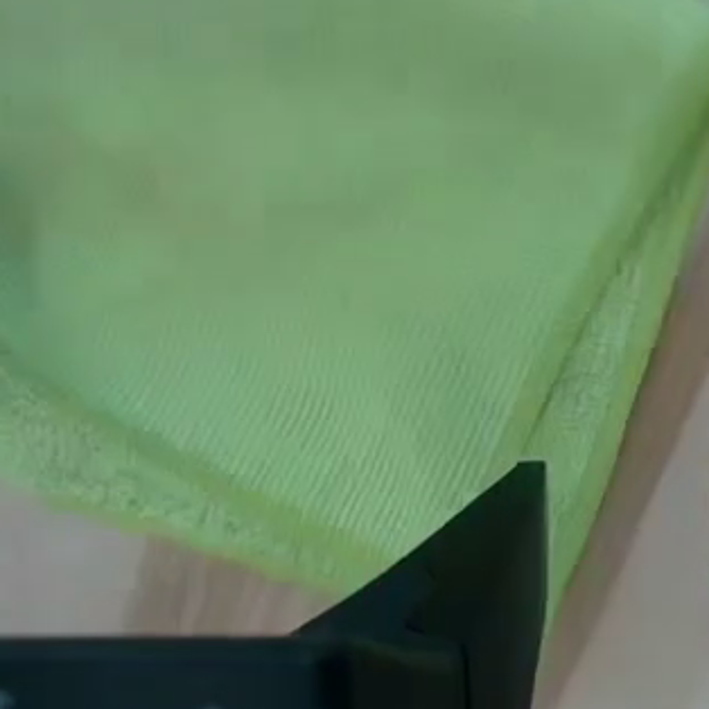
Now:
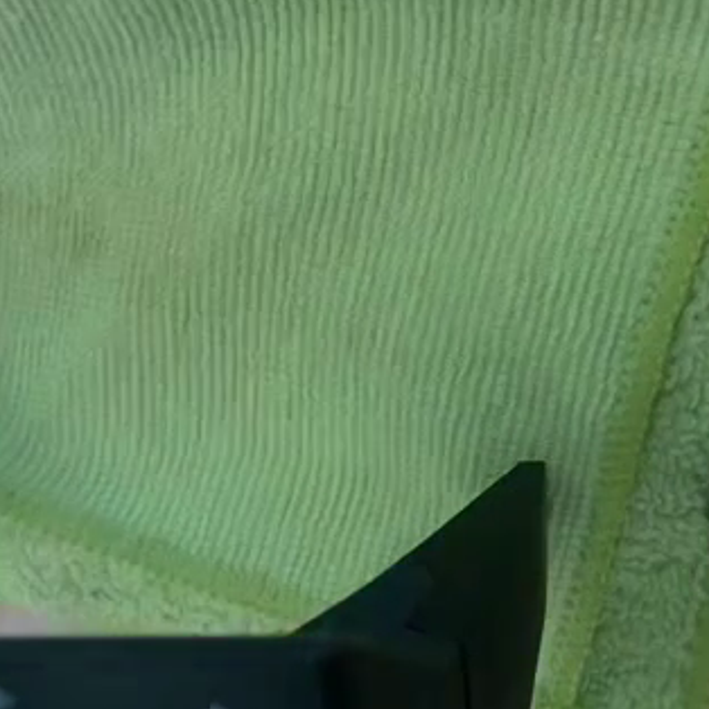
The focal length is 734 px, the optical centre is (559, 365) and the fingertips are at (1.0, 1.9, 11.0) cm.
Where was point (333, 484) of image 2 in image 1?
[303, 411]
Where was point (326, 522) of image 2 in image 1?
[292, 438]
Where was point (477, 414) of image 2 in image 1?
[427, 375]
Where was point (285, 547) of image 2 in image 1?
[256, 453]
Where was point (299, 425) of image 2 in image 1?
[286, 362]
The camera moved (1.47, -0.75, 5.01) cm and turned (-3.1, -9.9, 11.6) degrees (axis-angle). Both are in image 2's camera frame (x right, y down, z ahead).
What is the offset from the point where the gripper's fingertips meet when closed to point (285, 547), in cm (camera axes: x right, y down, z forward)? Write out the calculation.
In image 1: (256, 453)
Lens distortion: small
With the camera's turn undone = (256, 453) rotated by (3.1, 9.9, -11.6) degrees = (415, 453)
Shift in x = 415 - 285 = 130 px
Pixels from centre = 415 - 559 = -144 px
Depth = (focal length * move right - pixels from centre * move ahead) / shift = (734 * 1.47 - (-144) * 5.01) / 130 = (1078.98 - (-721.44)) / 130 = 1800.42 / 130 = 13.8 cm
Right of the camera = (x - centre x) * depth / focal length = (285 - 559) * 13.8 / 734 = -5.2 cm
Down from the camera = (y - centre y) * depth / focal length = (547 - 365) * 13.8 / 734 = 3.4 cm
From the fingertips = (right, down, depth) - fingertips = (-5.2, 3.4, 13.8) - (1.0, 1.9, 11.0) = (-6.2, 1.5, 2.8) cm
Is that point where the fingertips would close? no
